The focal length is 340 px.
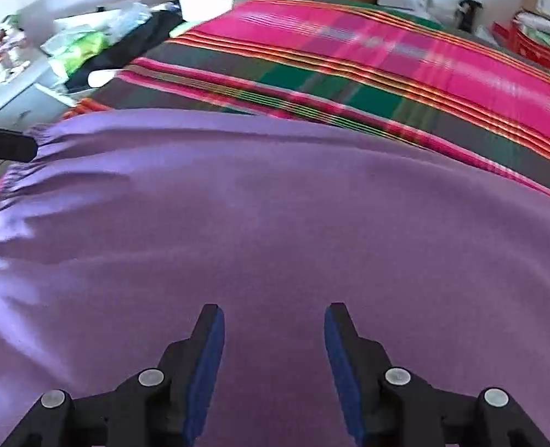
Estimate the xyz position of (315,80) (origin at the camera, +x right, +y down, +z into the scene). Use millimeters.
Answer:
(32, -116, 256)

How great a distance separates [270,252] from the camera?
6.21 inches

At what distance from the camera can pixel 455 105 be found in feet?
0.753

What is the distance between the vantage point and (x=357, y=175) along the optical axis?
0.181 metres

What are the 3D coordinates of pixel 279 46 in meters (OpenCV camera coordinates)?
(0.004, -0.173, 0.297)

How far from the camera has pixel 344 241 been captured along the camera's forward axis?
159mm

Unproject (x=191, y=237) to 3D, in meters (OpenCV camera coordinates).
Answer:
(-0.042, 0.007, 0.165)

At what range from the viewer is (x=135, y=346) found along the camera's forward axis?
0.129 metres

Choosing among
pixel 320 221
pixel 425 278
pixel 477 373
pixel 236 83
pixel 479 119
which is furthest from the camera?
pixel 236 83

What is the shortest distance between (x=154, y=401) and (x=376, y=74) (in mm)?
278

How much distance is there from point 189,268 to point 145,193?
0.062 m

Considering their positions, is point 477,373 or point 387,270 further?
point 387,270

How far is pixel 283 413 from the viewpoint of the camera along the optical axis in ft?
0.381

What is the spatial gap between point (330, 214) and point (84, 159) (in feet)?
0.574

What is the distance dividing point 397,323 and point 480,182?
104 millimetres

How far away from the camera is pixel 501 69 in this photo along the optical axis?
0.264m

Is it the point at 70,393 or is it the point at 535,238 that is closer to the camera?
the point at 70,393

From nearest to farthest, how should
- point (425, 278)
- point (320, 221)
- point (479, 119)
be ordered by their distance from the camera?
point (425, 278)
point (320, 221)
point (479, 119)

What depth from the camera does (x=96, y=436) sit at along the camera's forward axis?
2.41 inches

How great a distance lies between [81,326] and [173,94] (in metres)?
0.204

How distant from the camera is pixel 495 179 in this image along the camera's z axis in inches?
6.84

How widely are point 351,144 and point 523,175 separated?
5.04 inches

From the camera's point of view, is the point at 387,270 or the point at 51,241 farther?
the point at 51,241
